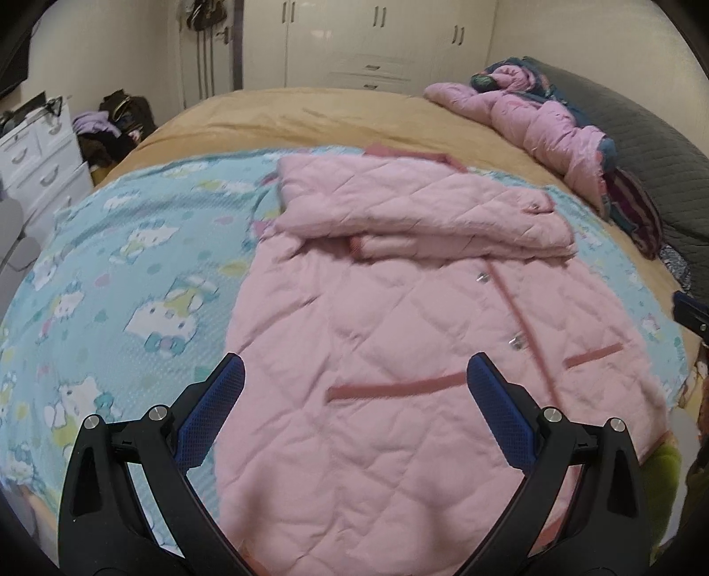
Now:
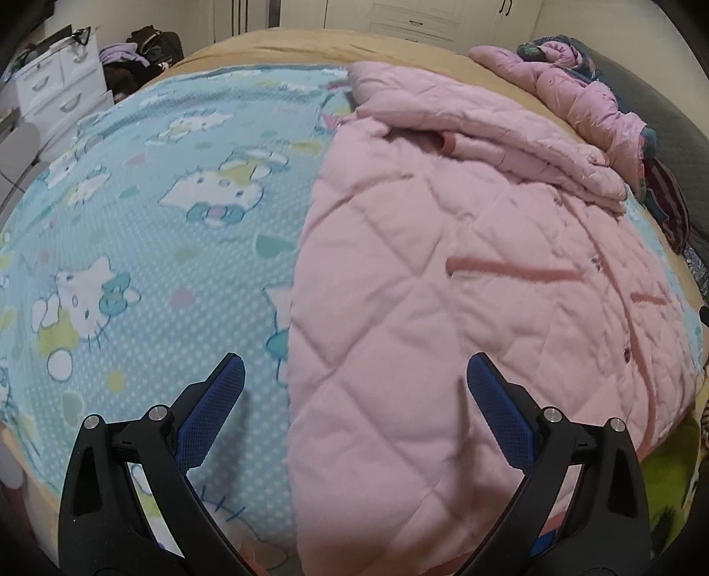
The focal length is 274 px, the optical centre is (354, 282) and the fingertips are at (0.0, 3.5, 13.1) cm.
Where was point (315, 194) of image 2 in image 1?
[227, 337]
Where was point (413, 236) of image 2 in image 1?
[293, 376]
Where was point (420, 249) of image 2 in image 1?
[301, 386]
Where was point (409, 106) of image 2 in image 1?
[315, 217]
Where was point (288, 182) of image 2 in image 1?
[216, 312]
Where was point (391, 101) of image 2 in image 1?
[301, 213]
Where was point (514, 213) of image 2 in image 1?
[414, 318]
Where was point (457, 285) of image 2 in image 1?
[332, 411]
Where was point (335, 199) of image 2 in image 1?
[240, 344]
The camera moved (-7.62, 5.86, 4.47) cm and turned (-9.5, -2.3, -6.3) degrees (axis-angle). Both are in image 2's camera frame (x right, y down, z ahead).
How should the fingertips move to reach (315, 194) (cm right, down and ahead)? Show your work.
Match in image 1: (227, 337)
Lens distortion: too large to triangulate
Depth ≈ 18.0 cm
Right of the camera ≈ -2.7 cm
Down from the camera ≈ -6.1 cm
From the fingertips = (right, down, depth) − fingertips = (-2.7, -6.1, 18.0) − (0.0, 3.5, 13.1) = (-2.7, -9.6, 4.9) cm
Would the fingertips close on that exact spot? no
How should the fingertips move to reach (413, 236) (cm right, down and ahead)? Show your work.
Match in image 1: (293, 376)
Lens distortion: small
With the camera's turn undone = (293, 376) rotated by (9.5, 2.3, 6.3) degrees = (300, 321)
Shift in x = 300 − 413 = -113 px
Pixels from centre = 300 − 354 = -54 px
Depth = (focal length × move right − pixels from centre × move ahead) / shift = (274 × (-7.62) − (-54) × 4.47) / (-113) = (-2087.88 − (-241.38)) / (-113) = -1846.5 / (-113) = 16.3 cm
Right of the camera = (x − centre x) × depth / focal length = (413 − 354) × 16.3 / 274 = 3.5 cm
Down from the camera = (y − centre y) × depth / focal length = (236 − 282) × 16.3 / 274 = -2.7 cm
From the fingertips = (right, down, depth) − fingertips = (3.5, -2.7, 16.3) − (0.0, 3.5, 13.1) = (3.5, -6.2, 3.2) cm
Would the fingertips close on that exact spot? no
